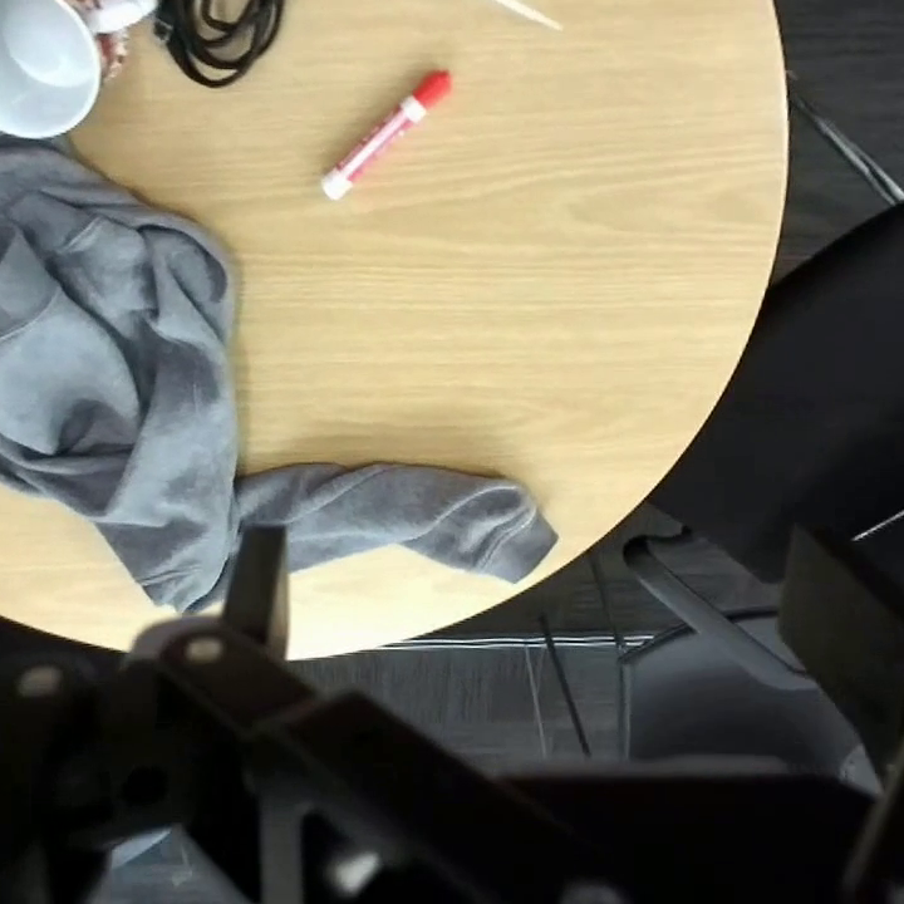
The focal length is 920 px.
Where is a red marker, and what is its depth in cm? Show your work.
Location: (433, 89)
Edges: (325, 194), (449, 74)
Size in the image = sqrt((449 - 325)^2 + (194 - 74)^2) = 173 px
Actual size ≈ 12.0 cm
Depth = focal length * actual size / size in the image = 920 * 12.0 / 173 = 63.8 cm
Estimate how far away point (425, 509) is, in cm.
81.2
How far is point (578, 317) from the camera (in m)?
0.77
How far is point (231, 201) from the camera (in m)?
0.70
